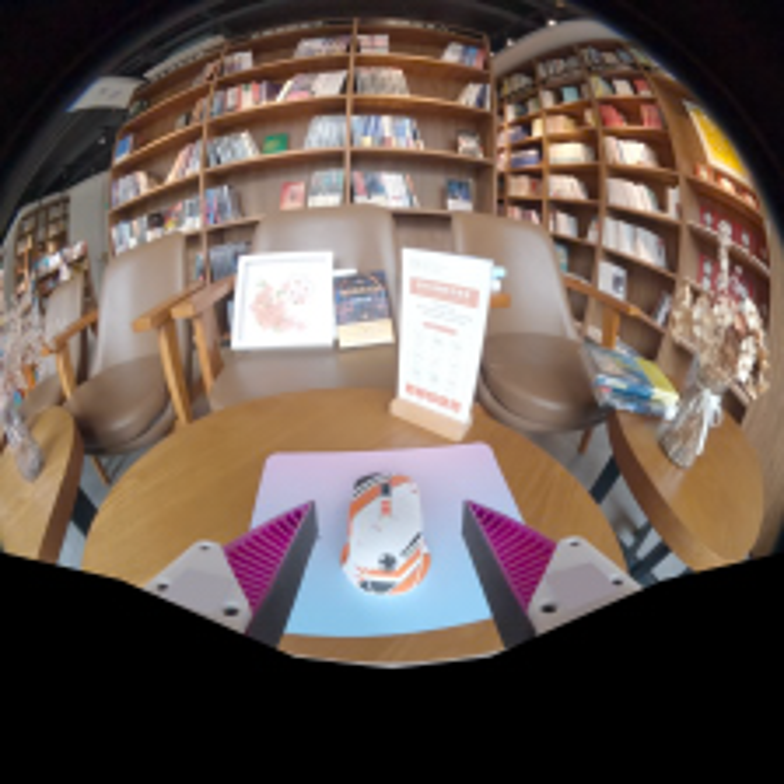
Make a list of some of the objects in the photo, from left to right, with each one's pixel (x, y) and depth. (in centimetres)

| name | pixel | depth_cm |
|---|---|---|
| white framed picture | [288, 299] | 79.0 |
| brown leather chair | [362, 239] | 84.2 |
| dark blue book | [362, 306] | 81.6 |
| white sign with stand | [446, 295] | 30.3 |
| pastel mouse pad | [449, 477] | 31.2 |
| brown leather chair | [533, 376] | 71.7 |
| stack of magazines | [628, 383] | 41.9 |

